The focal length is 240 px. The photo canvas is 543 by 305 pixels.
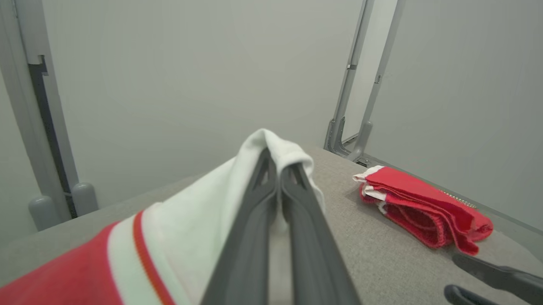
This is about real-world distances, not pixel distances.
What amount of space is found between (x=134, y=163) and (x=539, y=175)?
1.08 metres

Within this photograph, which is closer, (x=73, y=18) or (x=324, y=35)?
(x=73, y=18)

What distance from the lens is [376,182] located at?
31.8cm

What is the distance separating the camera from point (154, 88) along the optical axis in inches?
21.30

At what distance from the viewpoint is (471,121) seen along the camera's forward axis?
0.67 metres

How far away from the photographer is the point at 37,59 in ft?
1.26

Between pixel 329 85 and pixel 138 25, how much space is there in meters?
0.76

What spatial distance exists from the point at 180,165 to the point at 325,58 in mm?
668

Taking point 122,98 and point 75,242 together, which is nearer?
point 75,242

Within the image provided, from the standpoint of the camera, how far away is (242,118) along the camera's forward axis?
760 millimetres

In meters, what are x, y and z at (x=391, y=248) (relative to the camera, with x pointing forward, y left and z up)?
(0.276, -0.143, -0.115)

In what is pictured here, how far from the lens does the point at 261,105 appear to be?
786 mm

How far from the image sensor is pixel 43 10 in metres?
0.36

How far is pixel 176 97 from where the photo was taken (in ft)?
1.92

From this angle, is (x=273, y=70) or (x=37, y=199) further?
(x=273, y=70)

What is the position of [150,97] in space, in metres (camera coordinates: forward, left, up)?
(0.542, 0.277, 0.126)

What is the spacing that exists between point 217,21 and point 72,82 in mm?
333

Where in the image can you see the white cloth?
(193,231)
